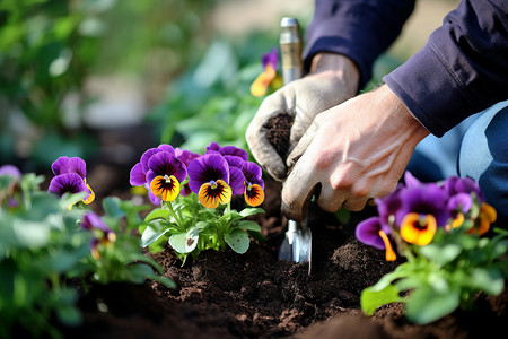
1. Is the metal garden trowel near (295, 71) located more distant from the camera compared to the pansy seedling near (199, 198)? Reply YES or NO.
YES.
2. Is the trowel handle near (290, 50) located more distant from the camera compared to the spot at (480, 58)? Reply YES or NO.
YES.
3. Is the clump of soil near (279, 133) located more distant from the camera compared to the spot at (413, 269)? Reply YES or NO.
YES.
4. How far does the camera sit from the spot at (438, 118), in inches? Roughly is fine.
Roughly 27 in.
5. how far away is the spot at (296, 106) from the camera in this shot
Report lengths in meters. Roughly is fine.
Roughly 0.76 m.
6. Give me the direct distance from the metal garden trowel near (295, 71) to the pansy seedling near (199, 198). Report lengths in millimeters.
I'd say 208 mm.
